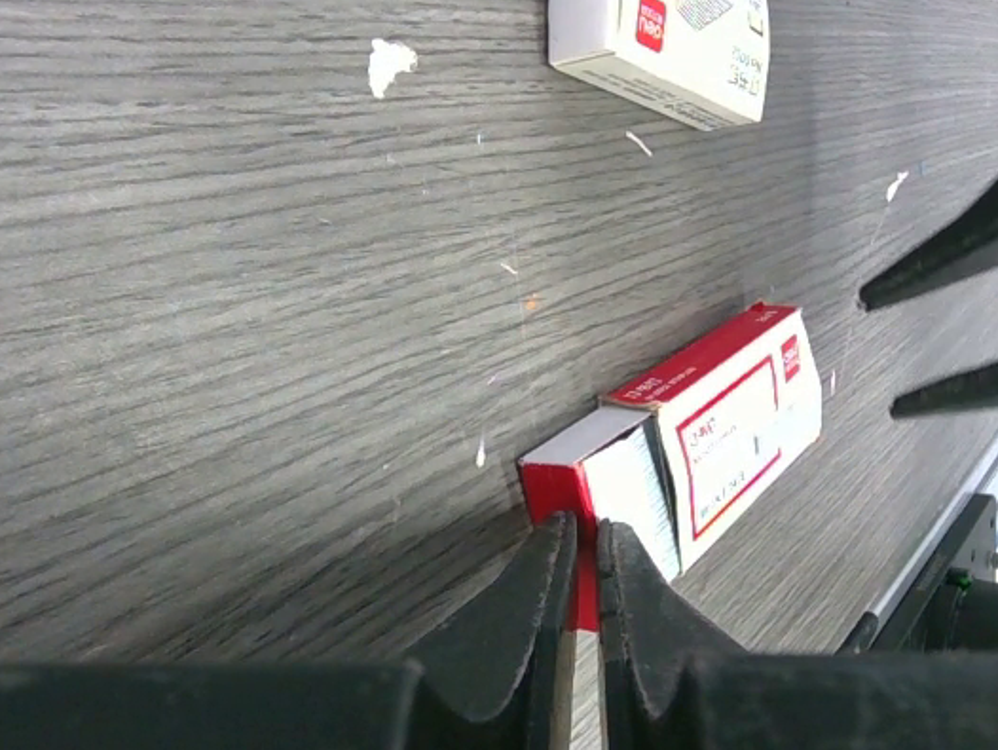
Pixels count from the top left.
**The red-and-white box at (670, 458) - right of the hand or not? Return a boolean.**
True

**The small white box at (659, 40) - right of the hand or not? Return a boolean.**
True

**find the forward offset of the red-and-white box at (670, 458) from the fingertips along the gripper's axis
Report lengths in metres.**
0.018 metres.

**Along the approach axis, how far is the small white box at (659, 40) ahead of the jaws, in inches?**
2.6 inches.

